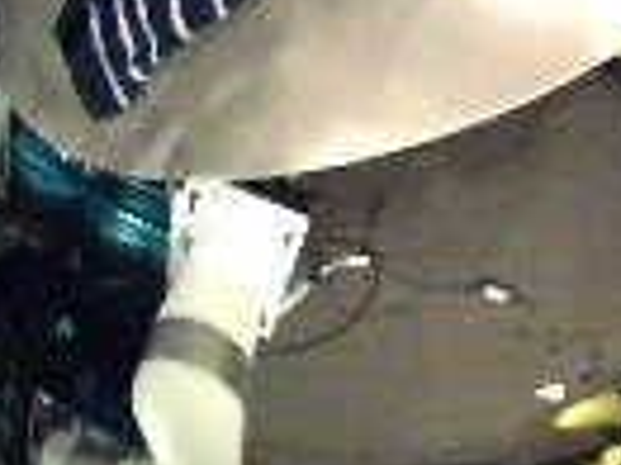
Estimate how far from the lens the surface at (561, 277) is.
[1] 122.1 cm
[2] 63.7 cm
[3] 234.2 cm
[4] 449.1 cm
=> 1
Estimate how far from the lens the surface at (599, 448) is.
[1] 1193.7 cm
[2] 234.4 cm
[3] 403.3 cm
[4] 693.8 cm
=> 2
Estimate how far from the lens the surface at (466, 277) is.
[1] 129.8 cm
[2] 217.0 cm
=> 1
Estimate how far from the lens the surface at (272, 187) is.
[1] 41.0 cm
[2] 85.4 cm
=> 1
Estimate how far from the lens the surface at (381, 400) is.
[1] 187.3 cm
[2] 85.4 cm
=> 1
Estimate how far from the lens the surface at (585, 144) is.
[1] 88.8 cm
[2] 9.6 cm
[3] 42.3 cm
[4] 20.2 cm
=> 1
